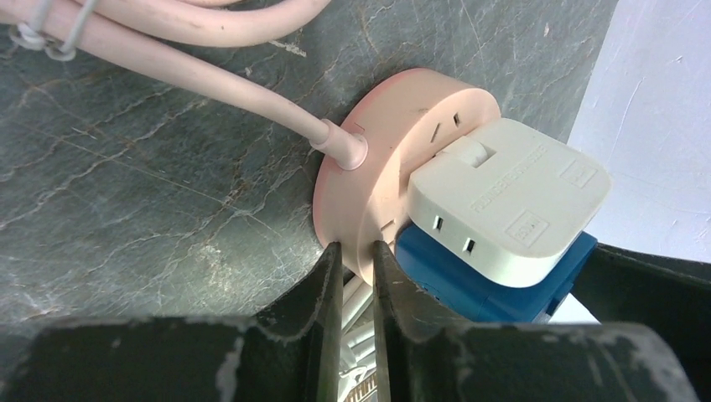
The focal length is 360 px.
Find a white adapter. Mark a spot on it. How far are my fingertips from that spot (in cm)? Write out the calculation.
Where the fingertips would meet: at (356, 247), depth ~ 14.9 cm
White adapter: at (507, 193), depth ~ 12.4 cm
Ahead = object depth - fingertip depth = 12.4 - 14.9 = -2.5 cm
Right of the fingertips ~ 5.2 cm
Down from the fingertips ~ -2.2 cm
Total distance = sqrt(ahead**2 + right**2 + down**2) = sqrt((-2.5)**2 + 5.2**2 + (-2.2)**2) = 6.2 cm
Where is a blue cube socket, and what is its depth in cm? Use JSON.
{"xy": [490, 301], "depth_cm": 13.0}
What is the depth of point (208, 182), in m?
0.113
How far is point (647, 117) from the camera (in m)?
0.388
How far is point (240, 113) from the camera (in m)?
0.110
